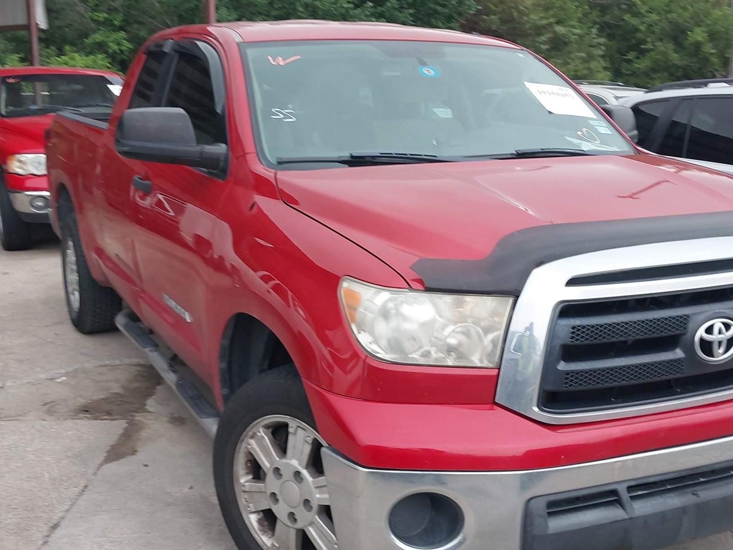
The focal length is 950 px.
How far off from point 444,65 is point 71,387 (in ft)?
9.16

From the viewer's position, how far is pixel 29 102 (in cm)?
1014

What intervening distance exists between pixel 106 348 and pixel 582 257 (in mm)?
4176

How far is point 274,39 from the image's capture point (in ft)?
13.2

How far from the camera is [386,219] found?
285cm

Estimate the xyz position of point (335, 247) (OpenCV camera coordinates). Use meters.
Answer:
(-0.09, -0.08, 2.78)

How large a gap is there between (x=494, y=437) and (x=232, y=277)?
118 centimetres

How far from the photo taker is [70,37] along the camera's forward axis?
80.9ft

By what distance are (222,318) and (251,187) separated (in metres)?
0.48

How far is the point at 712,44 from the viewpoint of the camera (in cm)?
2010

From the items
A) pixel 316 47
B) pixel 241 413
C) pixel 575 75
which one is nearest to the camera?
pixel 241 413

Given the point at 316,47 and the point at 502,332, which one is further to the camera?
the point at 316,47

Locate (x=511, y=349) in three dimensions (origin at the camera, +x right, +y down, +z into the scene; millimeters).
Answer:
(384, 199, 2518)

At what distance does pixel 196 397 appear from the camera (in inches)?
157

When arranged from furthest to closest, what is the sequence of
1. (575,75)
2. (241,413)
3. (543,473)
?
1. (575,75)
2. (241,413)
3. (543,473)

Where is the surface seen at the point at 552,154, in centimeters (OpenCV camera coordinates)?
(74, -48, 377)

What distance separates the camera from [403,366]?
8.38 feet

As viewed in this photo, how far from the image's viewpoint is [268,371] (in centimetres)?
316

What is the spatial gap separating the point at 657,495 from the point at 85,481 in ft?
8.23

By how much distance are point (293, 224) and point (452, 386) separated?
2.60 ft

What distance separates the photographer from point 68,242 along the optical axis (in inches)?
242

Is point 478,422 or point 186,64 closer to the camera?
point 478,422

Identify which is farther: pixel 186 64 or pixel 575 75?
pixel 575 75
